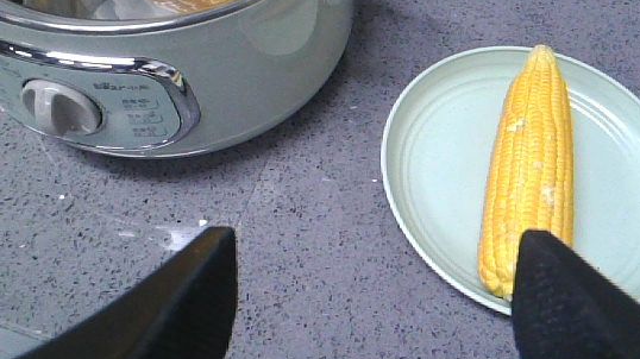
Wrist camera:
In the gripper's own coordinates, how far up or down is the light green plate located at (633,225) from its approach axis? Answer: The gripper should go 12.2 centimetres down.
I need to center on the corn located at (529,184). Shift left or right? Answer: I'd say right.
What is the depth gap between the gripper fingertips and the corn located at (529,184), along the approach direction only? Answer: Around 20.6 centimetres forward.
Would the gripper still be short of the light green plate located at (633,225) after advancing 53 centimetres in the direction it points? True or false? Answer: false
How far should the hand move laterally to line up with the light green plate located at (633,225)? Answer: Something like 16.2 centimetres right.
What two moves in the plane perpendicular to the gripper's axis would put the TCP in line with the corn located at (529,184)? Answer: It's 8.9 centimetres right and 8.4 centimetres down in the gripper's frame.
